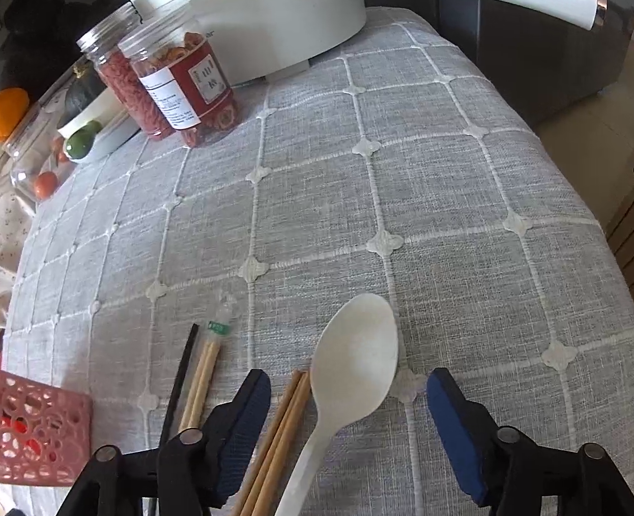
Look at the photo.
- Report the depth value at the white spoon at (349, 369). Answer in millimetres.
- roughly 115 millimetres
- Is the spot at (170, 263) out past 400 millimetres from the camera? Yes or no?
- no
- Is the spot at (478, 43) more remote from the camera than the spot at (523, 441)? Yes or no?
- yes
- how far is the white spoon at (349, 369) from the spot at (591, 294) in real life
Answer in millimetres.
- roughly 123 millimetres
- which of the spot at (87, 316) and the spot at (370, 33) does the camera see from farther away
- the spot at (370, 33)
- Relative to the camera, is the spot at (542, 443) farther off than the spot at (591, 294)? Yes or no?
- no
